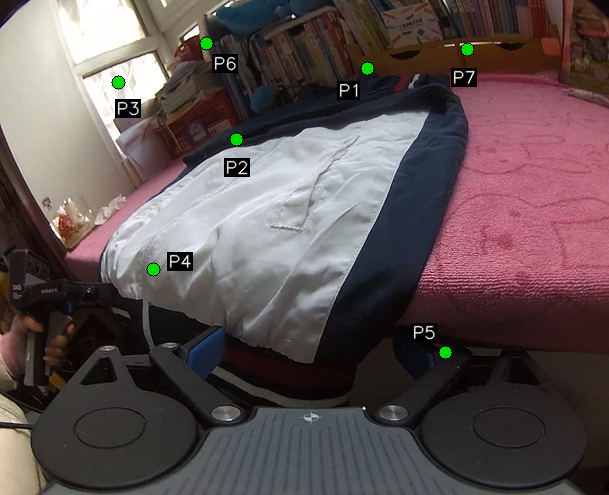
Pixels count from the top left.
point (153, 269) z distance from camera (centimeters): 19.9
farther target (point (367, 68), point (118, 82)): point (118, 82)
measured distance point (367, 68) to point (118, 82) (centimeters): 90.4
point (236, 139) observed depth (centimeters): 41.4
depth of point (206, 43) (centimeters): 58.8
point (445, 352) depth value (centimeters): 8.8
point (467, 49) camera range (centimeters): 39.7
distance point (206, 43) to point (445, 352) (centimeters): 88.3
